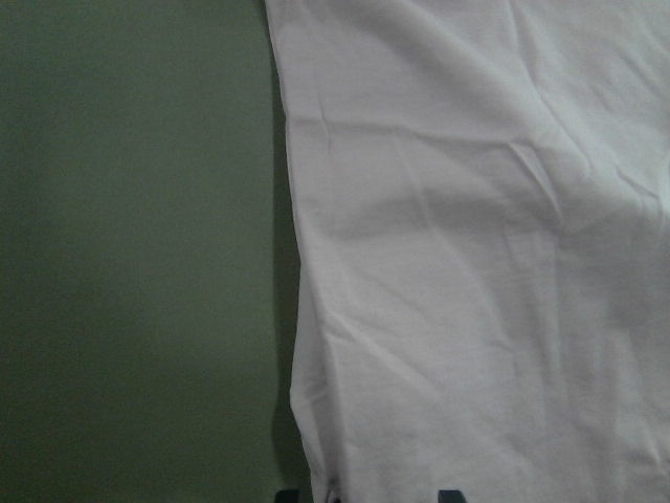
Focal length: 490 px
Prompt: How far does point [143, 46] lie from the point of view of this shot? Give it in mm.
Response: 180 millimeters.

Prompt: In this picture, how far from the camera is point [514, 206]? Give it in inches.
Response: 7.3 inches.

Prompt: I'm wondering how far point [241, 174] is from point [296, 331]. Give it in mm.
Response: 61 millimeters.

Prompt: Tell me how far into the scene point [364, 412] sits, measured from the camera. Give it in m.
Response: 0.168 meters.

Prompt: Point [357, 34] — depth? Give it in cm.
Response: 19.2 centimeters.

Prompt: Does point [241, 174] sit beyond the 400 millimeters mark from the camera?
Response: No.

